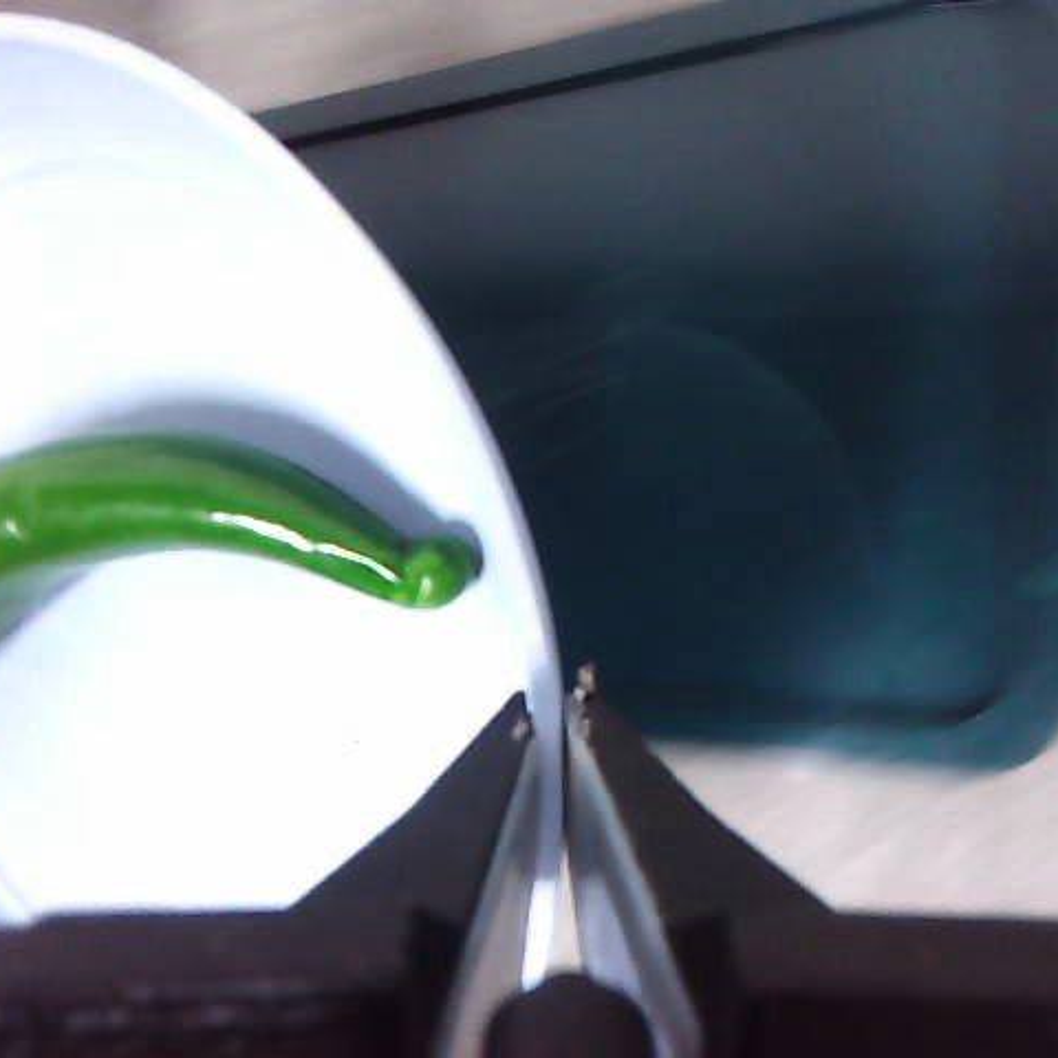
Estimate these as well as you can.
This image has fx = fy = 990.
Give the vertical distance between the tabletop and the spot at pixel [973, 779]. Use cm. Its height is 0.0 centimeters.
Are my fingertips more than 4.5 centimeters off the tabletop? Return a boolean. true
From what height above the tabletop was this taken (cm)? The camera is at 21.7 centimeters.
